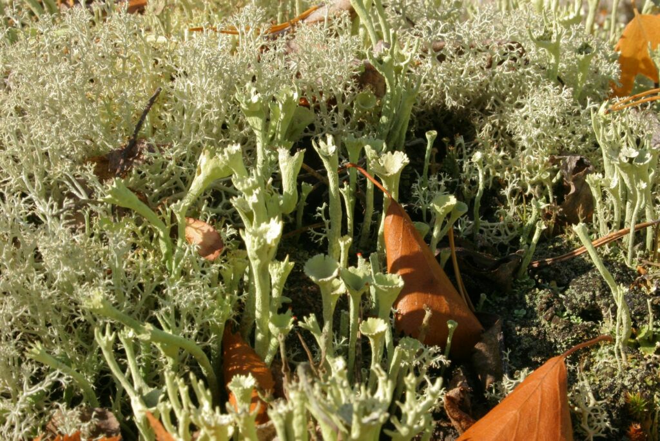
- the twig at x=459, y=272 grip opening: 1 mm.
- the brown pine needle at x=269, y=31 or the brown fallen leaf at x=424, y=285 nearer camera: The brown fallen leaf.
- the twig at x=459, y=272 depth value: 172 mm.
